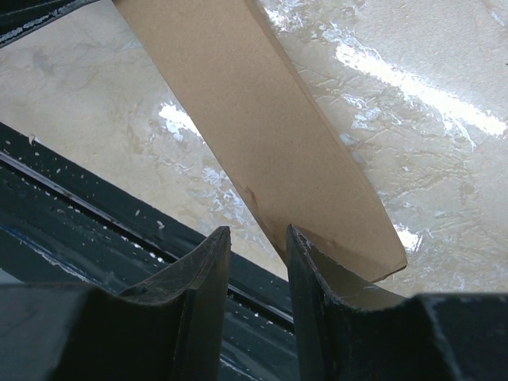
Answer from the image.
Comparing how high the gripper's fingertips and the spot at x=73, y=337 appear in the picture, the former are higher.
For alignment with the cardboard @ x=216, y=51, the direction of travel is left.
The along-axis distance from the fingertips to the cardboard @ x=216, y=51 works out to 0.052 meters.
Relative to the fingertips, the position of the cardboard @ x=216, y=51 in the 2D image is higher.
